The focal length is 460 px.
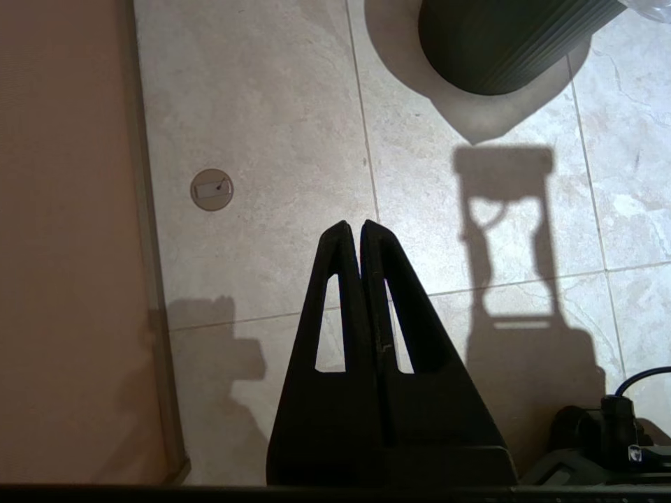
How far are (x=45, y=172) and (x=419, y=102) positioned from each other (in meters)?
0.48

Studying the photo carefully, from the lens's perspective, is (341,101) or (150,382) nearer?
(150,382)

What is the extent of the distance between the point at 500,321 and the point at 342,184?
0.28 meters

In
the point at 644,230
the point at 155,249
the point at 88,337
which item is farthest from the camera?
the point at 644,230

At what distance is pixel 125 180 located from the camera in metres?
0.53

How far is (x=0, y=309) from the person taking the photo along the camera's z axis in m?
0.29

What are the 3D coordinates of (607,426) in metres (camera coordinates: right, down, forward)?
(0.244, 0.158, 0.421)

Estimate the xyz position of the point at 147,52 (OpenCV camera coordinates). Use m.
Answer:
(-0.266, -0.279, 0.633)

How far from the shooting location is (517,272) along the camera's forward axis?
0.64 meters

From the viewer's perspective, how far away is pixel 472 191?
0.65m

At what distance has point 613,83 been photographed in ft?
2.22

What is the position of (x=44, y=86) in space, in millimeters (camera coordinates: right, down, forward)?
(-248, -140, 378)

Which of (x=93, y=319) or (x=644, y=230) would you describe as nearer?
(x=93, y=319)

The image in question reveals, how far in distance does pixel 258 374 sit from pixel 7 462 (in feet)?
1.10

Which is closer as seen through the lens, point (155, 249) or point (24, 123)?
point (24, 123)

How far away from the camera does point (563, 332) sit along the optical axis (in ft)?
2.10

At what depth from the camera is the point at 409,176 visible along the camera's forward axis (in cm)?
64.5

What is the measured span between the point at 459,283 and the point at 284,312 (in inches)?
9.52

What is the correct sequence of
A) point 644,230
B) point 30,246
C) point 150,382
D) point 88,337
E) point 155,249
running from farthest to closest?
1. point 644,230
2. point 155,249
3. point 150,382
4. point 88,337
5. point 30,246

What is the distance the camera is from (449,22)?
555 mm

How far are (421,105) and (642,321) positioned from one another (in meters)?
0.43

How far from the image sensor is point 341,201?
2.083 feet

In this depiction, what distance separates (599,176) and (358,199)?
0.34 meters
